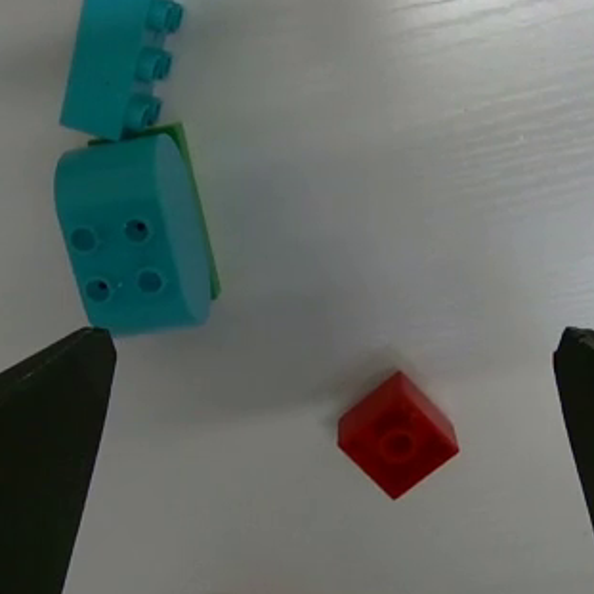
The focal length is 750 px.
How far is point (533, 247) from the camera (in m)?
0.270
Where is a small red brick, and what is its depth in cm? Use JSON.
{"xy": [394, 434], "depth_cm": 26.8}
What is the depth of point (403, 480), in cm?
27.3
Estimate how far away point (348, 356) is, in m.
0.282
